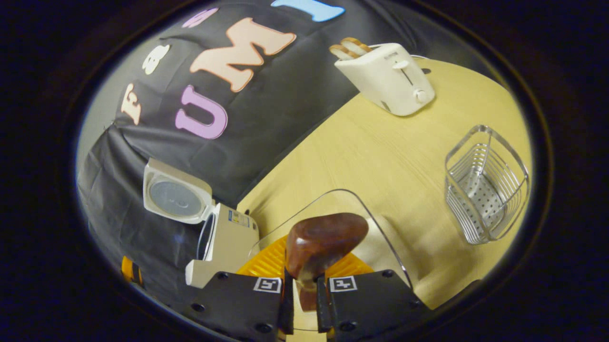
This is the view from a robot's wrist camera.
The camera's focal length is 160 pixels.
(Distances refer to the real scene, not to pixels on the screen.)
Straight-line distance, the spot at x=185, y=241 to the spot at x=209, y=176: 51.5 cm.
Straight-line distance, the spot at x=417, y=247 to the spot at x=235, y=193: 93.8 cm.
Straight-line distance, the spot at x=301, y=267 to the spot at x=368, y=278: 4.0 cm.
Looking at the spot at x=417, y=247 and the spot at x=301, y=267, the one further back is the spot at x=417, y=247.
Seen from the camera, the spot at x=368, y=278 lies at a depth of 6.2 cm.
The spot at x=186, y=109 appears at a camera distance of 51.3 cm.
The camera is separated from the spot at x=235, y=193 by 87.5 cm.
